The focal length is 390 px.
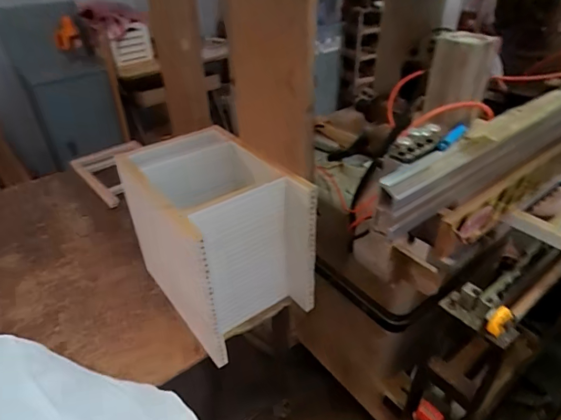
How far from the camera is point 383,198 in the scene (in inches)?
19.28

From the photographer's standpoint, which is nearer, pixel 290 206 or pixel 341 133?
pixel 290 206

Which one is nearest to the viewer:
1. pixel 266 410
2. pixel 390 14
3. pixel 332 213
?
pixel 332 213

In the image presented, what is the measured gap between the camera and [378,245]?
33.86 inches

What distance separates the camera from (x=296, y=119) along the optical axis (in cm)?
108.1

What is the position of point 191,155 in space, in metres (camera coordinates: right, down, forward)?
(-0.224, -0.138, 0.998)

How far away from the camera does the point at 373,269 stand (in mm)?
958

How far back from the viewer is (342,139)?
4.506 ft

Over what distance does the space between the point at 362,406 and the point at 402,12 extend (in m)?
1.369

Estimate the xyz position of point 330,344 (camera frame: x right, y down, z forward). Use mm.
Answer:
(197, 527, 1548)

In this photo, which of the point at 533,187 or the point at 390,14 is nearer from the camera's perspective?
the point at 533,187

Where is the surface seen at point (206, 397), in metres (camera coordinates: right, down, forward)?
(-0.267, 0.674, 1.416)

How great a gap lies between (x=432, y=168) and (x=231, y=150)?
1.961 feet

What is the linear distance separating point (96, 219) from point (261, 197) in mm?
963

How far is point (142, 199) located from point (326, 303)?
811mm

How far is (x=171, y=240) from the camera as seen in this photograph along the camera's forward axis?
1.046 metres

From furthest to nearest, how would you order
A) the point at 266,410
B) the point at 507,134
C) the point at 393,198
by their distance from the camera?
the point at 266,410
the point at 507,134
the point at 393,198

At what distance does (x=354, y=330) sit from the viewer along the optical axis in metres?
1.496

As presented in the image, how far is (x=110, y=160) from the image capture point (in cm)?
181.8

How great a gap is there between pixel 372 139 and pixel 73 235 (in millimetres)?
1097

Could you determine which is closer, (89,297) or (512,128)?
(512,128)

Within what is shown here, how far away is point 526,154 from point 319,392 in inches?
46.27

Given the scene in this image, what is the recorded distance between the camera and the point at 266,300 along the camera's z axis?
103.2 centimetres
